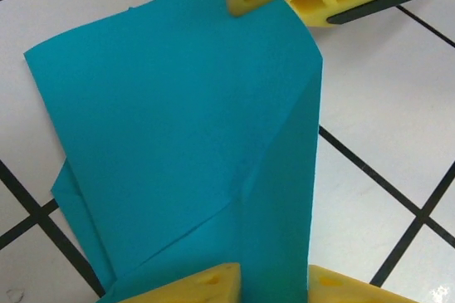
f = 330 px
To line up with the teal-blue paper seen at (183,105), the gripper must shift left.
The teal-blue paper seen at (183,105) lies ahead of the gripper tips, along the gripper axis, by 5.5 centimetres.
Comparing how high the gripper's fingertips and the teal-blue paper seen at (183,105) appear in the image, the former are lower.
